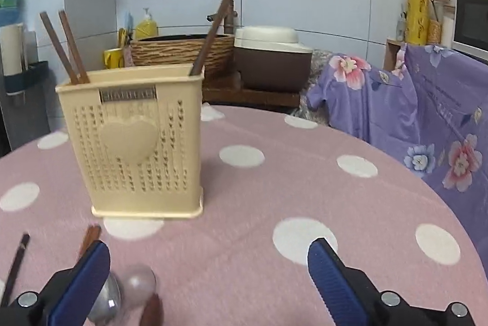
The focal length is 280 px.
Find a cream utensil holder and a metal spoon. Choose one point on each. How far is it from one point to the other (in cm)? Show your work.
Cream utensil holder: pixel (135, 122), depth ≈ 24.3 cm
Metal spoon: pixel (107, 305), depth ≈ 19.1 cm
Gap across the image ≈ 15.1 cm
Depth gap = 24.3 - 19.1 = 5.2 cm
Total distance = sqrt(gap across the image^2 + depth gap^2) = sqrt(15.1^2 + 5.2^2) = 16.0 cm
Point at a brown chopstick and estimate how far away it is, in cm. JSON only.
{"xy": [62, 59], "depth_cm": 25.1}
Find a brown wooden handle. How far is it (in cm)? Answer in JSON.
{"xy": [152, 319], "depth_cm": 18.6}
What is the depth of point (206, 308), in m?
0.20
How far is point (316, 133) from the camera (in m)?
0.51
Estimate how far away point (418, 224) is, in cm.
27.0
